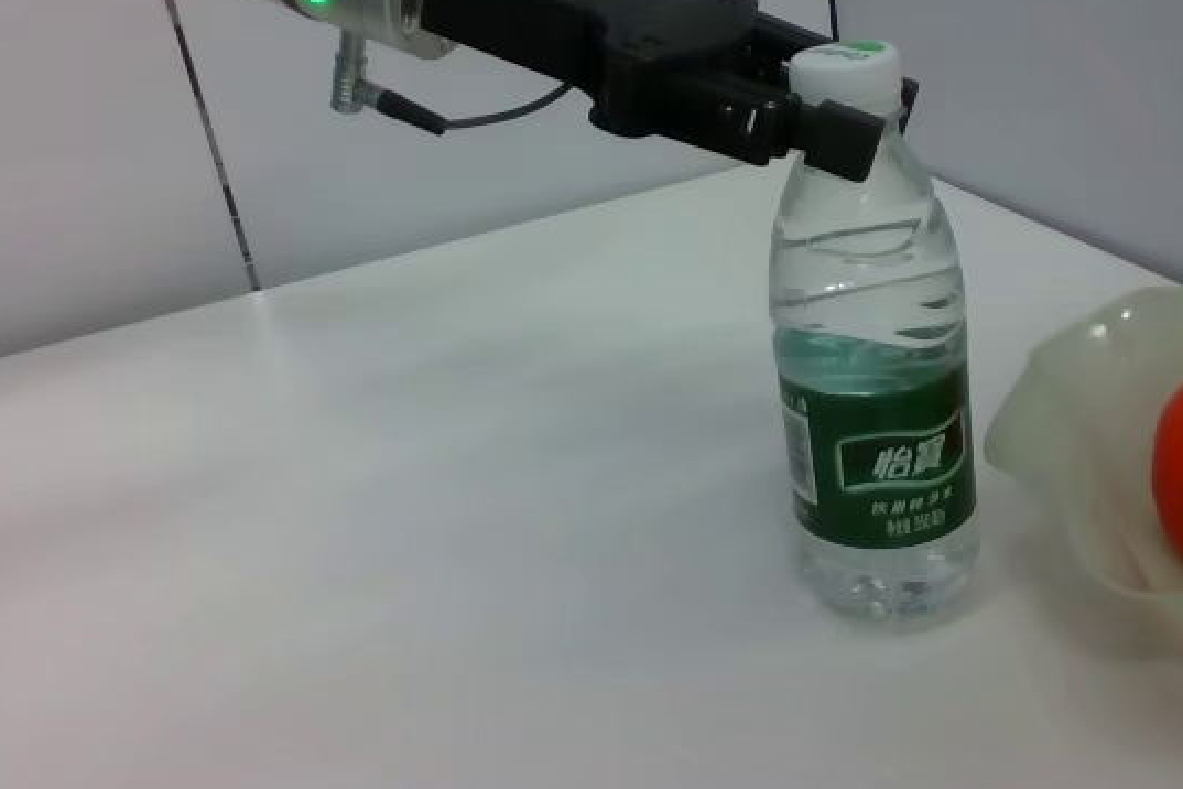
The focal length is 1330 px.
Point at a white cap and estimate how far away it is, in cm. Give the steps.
Location: (840, 76)
Opposite edges: (791, 79), (902, 79)
Size in pixels = 902 - 791 = 111 px
Real size ≈ 3.0 cm
Distance from the camera = focal length · real size / size in pixels = 1330 · 3.0 / 111 = 35.9 cm
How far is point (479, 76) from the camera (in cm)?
82.6
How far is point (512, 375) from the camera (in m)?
0.648
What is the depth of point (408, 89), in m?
0.817
